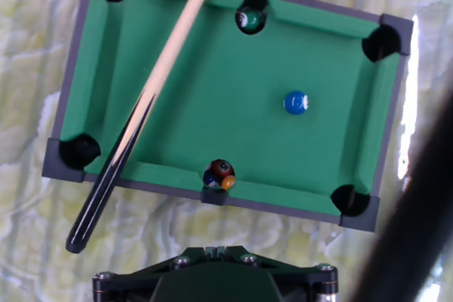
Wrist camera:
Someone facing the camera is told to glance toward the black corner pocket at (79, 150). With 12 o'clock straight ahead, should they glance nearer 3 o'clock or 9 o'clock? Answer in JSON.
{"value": "3 o'clock"}
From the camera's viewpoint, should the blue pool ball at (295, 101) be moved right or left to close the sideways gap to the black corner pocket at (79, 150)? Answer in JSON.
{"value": "left"}
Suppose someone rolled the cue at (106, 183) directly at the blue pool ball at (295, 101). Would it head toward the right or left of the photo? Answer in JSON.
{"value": "right"}
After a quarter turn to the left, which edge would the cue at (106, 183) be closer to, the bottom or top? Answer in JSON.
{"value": "bottom"}
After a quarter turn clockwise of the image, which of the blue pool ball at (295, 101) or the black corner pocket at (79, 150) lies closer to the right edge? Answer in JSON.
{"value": "the blue pool ball"}
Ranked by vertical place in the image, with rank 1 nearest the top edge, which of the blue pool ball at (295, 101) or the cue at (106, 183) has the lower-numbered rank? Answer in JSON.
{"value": "the blue pool ball"}
